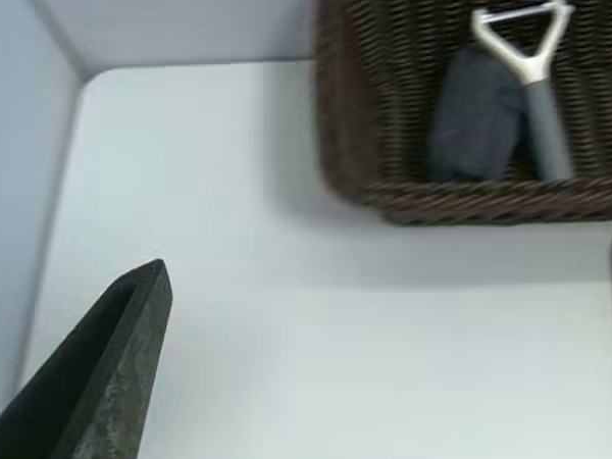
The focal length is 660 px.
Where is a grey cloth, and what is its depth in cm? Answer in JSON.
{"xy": [480, 103], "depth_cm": 44.1}
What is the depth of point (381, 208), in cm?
38.8
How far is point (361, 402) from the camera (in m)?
0.443
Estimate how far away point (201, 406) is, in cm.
45.1
